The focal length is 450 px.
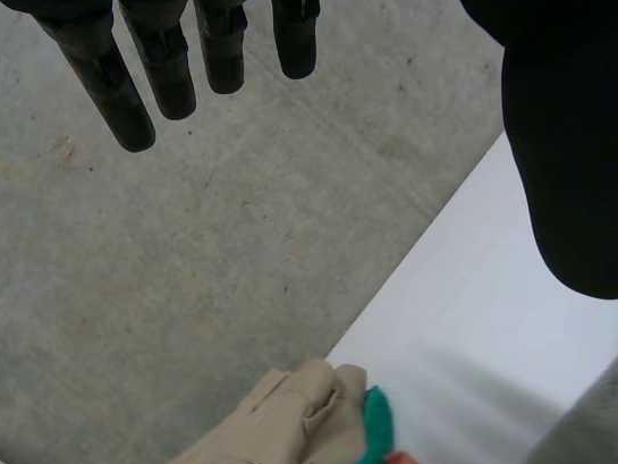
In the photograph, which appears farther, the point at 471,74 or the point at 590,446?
the point at 471,74

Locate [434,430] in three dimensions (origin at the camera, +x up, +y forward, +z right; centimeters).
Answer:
(-14.3, 31.3, 9.0)

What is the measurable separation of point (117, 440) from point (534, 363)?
48.7 centimetres

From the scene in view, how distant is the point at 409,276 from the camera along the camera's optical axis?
55.1 centimetres

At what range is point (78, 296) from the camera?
525 millimetres

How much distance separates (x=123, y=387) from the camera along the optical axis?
21.08 inches

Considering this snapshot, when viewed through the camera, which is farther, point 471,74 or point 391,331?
point 471,74

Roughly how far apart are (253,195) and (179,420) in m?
0.298

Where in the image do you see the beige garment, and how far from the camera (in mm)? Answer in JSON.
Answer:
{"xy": [254, 453], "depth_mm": 316}

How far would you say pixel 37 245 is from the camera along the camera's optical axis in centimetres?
51.6

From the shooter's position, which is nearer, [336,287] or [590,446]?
[590,446]

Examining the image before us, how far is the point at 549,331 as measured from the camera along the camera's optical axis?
294 millimetres

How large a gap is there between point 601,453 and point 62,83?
23.63 inches

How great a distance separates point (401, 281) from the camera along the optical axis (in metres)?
0.557

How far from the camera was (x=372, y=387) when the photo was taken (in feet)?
1.331

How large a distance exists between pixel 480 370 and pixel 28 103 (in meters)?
0.547

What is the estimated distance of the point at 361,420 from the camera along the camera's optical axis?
362 mm

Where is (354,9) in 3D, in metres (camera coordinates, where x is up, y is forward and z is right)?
(0.294, 0.595, 0.060)
